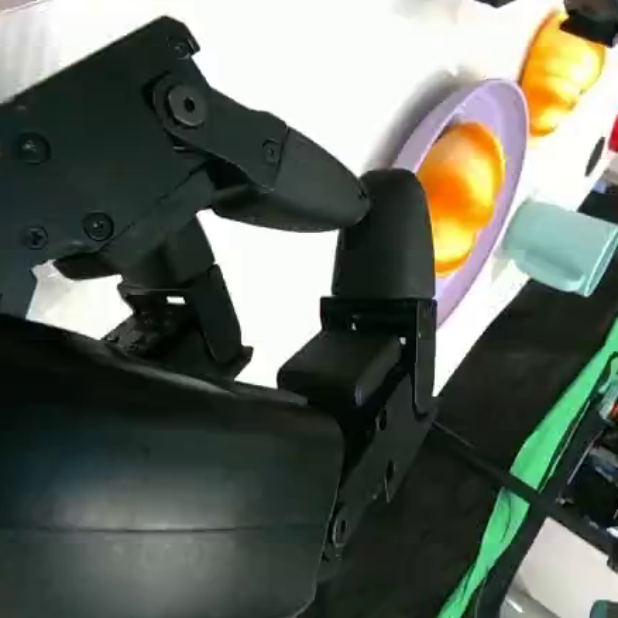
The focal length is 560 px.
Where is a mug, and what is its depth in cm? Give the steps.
Position in the image: (560, 246)
Edges: (546, 284), (570, 210)
Apparent size = √((570 − 546)² + (284 − 210)²) = 78 px
True size ≈ 7.9 cm
Depth = focal length × true size ÷ apparent size = 560 × 7.9 ÷ 78 = 56.7 cm
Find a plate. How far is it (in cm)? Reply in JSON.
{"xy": [491, 103], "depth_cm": 37.4}
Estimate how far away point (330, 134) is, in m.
0.27
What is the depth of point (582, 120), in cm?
61.2
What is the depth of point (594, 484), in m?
3.20
